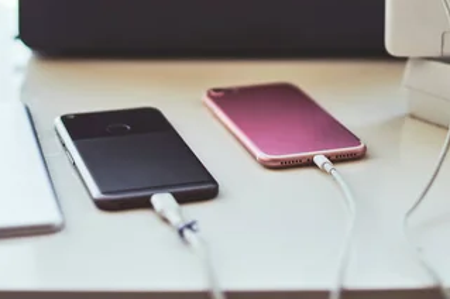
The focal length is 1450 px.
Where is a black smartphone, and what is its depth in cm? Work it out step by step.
Position in the image: (131, 158)
Edges: (55, 131), (217, 188)
Size in pixels = √((217 − 55)² + (188 − 131)²) = 172 px
Actual size ≈ 10.2 cm
Depth = focal length × actual size ÷ size in pixels = 1450 × 10.2 ÷ 172 = 86.0 cm
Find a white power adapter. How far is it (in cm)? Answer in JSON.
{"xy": [423, 2], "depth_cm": 93.9}
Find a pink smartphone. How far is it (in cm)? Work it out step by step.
Position in the image: (282, 124)
Edges: (205, 98), (366, 153)
Size in pixels = √((366 − 205)² + (153 − 98)²) = 170 px
Actual size ≈ 10.9 cm
Depth = focal length × actual size ÷ size in pixels = 1450 × 10.9 ÷ 170 = 93.0 cm
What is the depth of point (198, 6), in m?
1.10
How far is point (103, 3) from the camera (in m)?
1.09
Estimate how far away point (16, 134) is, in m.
0.90
